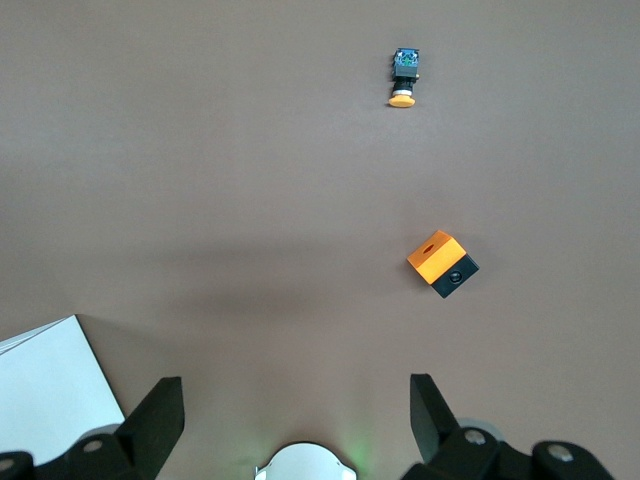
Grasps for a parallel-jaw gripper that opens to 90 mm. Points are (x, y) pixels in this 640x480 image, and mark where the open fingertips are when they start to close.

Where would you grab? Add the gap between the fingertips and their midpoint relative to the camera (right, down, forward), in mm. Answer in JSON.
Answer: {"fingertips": [[420, 283], [465, 245]], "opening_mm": 90, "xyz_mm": [187, 36, 602]}

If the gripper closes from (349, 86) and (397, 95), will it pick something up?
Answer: No

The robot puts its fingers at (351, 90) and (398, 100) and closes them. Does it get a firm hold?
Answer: No

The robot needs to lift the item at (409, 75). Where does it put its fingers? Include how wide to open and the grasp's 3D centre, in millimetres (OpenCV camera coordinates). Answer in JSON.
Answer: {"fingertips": [[385, 78], [420, 81]], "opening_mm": 55, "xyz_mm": [123, -247, 590]}

